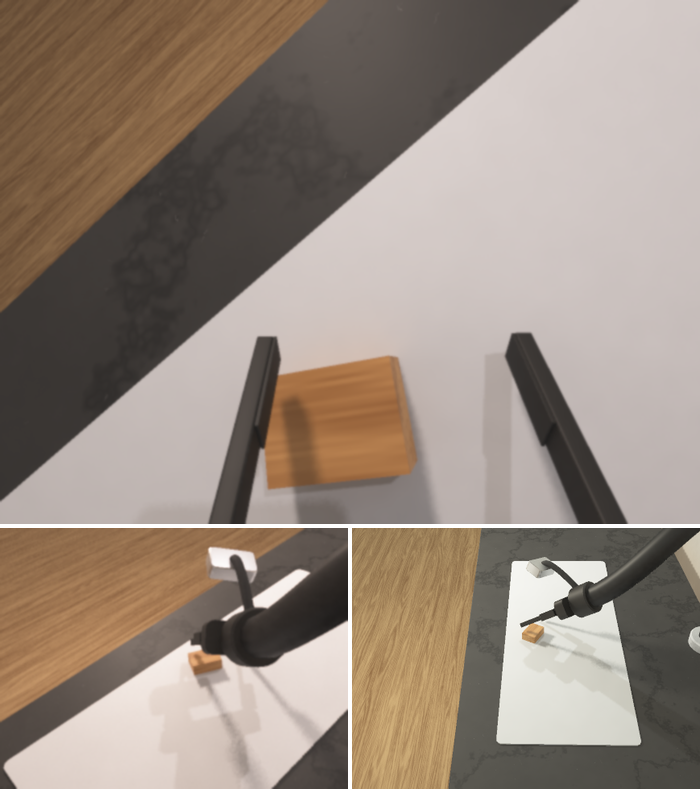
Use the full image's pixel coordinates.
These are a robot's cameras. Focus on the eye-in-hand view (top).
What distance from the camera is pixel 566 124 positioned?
155mm

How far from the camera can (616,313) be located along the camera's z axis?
0.13m

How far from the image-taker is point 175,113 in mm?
1319

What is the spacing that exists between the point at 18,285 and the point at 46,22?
1.14 meters

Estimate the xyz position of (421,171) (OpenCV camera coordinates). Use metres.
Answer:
(0.030, -0.038, 0.167)

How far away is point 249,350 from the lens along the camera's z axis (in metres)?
0.17

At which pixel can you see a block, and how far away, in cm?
(339, 424), 13.1 cm

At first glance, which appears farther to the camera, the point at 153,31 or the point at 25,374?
the point at 153,31

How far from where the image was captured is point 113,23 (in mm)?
1529

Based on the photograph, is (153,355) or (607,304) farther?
(153,355)

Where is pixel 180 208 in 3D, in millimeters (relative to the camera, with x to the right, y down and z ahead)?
(-86, -27, 200)

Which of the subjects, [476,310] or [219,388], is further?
[219,388]

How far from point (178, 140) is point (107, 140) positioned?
30.5 cm

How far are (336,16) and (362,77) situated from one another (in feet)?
0.14

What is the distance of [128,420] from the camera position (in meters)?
0.17

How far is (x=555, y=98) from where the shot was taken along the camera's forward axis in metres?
0.16

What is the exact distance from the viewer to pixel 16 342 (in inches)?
8.19

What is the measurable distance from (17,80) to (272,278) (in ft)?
6.83
